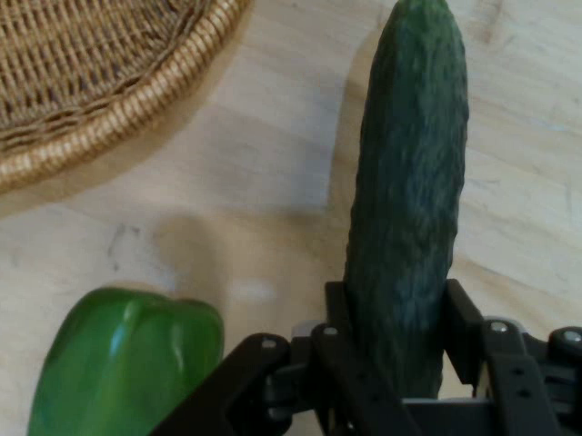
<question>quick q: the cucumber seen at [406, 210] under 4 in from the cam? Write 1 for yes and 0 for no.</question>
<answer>0</answer>
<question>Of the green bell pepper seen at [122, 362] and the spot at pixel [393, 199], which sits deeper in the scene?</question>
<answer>The more distant is the green bell pepper seen at [122, 362].</answer>
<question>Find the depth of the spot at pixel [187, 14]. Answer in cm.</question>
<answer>It's 25 cm away.</answer>
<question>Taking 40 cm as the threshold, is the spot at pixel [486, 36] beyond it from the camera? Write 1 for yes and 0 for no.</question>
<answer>0</answer>
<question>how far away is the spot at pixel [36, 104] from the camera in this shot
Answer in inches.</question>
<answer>It's 10 in away.</answer>
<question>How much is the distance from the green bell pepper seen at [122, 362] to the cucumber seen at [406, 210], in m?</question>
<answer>Straight line: 0.11 m.</answer>
